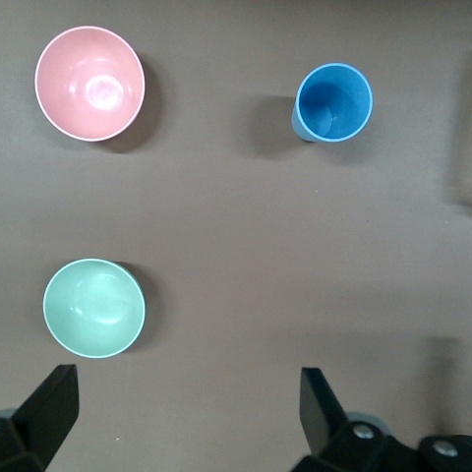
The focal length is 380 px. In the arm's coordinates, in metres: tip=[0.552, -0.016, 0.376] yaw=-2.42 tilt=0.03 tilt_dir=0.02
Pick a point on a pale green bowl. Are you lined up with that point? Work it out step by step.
Pale green bowl: pixel (94, 308)
Spot straight below the gripper: (213, 254)
Gap right in the picture ≈ -0.172 m
Gap up in the picture ≈ -0.077 m
Picture right, in the arm's axes = (cos(yaw), sin(yaw)) = (cos(-2.42), sin(-2.42)) = (-0.751, -0.661)
Picture up, in the arm's axes = (-sin(yaw), cos(yaw)) = (0.661, -0.751)
Move = gap right × picture right + gap up × picture up = -0.172 × (-0.751, -0.661) + (-0.077) × (0.661, -0.751) = (0.078, 0.172) m
Goal = tip + move = (0.552, -0.016) + (0.078, 0.172) = (0.630, 0.156) m
Length of the move = √(0.078² + 0.172²) = 0.189 m
Lined up (within 0.02 m)? 0.189 ≥ 0.02, so no
